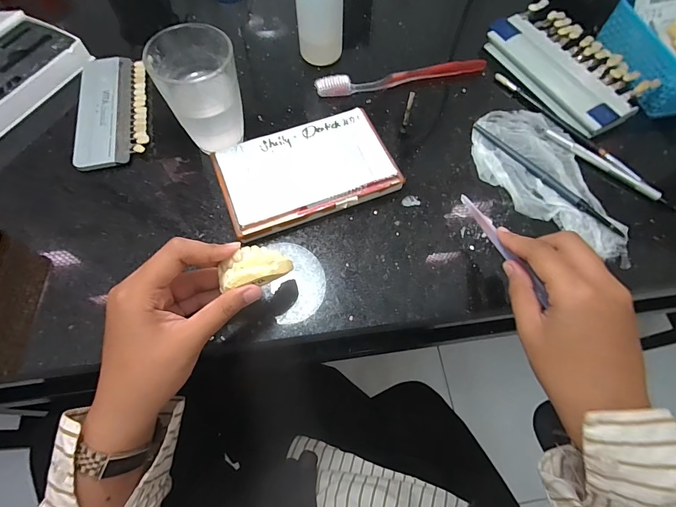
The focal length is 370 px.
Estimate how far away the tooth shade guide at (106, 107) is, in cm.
37.1
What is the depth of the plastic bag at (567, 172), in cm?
34.3
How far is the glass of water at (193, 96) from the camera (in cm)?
31.8
